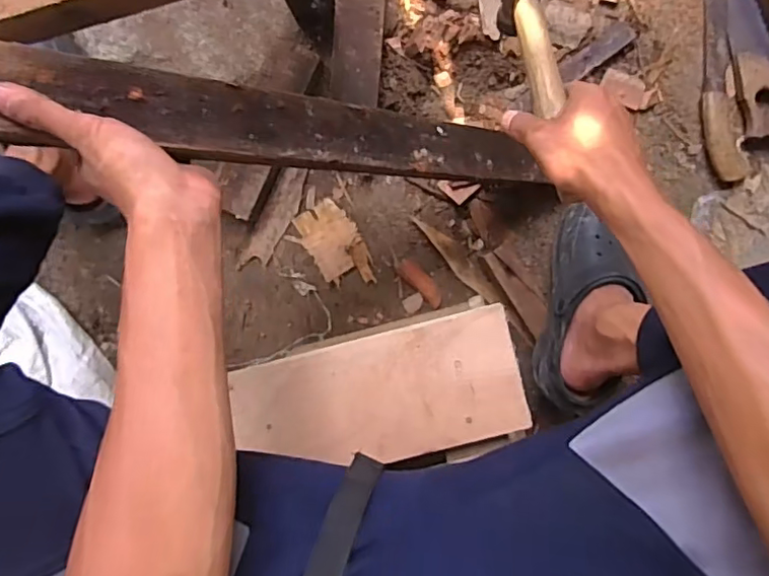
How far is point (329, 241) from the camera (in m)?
0.78
